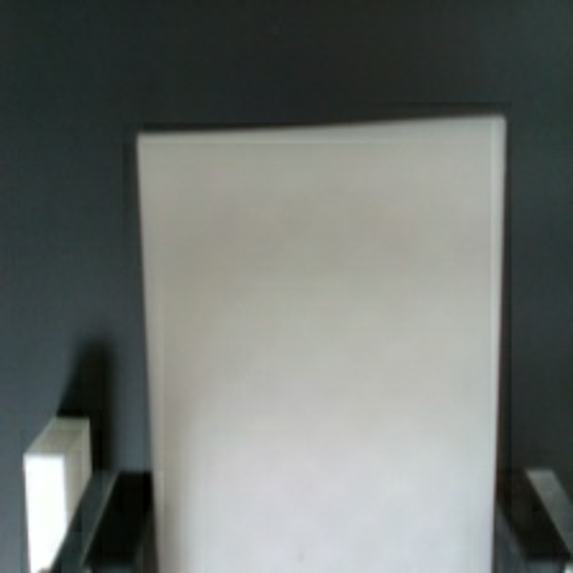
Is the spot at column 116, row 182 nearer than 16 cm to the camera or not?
No
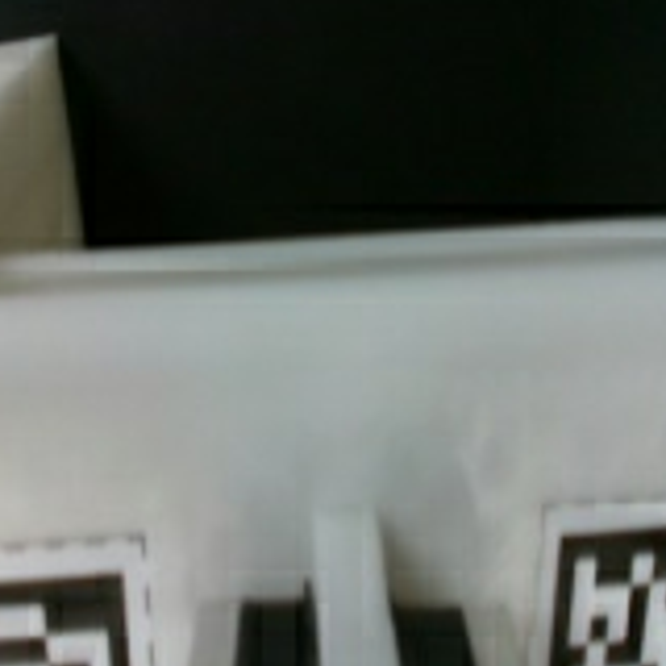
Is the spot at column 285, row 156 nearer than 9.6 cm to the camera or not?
No
